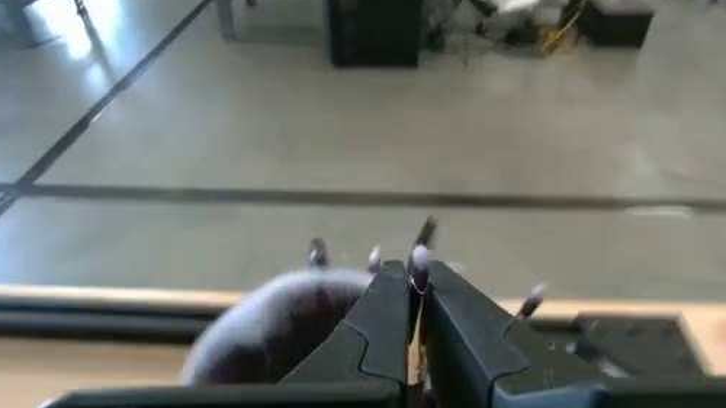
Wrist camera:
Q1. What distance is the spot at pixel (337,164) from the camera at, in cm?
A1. 182.3 centimetres

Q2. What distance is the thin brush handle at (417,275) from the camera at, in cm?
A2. 9.7 centimetres

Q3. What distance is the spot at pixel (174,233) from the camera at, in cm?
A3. 155.8 centimetres

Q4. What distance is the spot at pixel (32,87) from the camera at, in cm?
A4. 237.6 centimetres

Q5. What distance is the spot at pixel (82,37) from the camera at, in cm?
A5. 286.1 centimetres

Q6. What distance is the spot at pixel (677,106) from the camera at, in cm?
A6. 208.8 centimetres

